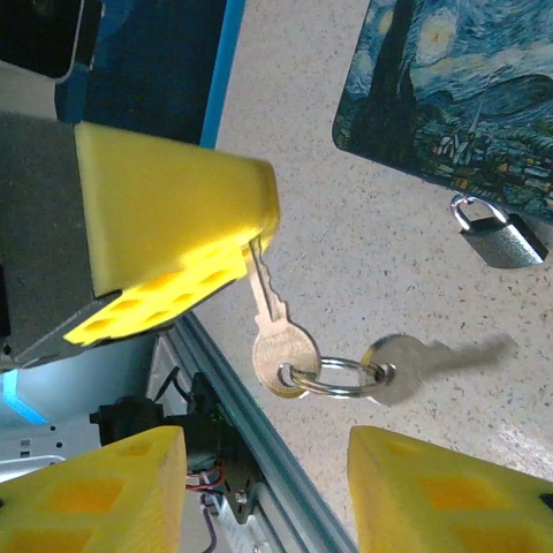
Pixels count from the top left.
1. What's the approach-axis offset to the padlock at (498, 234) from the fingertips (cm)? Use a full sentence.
The padlock at (498, 234) lies ahead of the gripper tips, along the gripper axis, by 13.9cm.
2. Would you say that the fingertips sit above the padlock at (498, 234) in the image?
No.
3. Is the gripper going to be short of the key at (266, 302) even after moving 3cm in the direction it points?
no
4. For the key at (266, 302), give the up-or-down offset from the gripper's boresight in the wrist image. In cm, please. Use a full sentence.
The up/down move of the end effector in its own frame that lines it up with the key at (266, 302) is 2.5cm up.
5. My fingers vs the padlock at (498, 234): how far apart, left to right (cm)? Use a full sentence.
Lining my fingers up with the padlock at (498, 234) takes a sideways move of 11.4cm right.
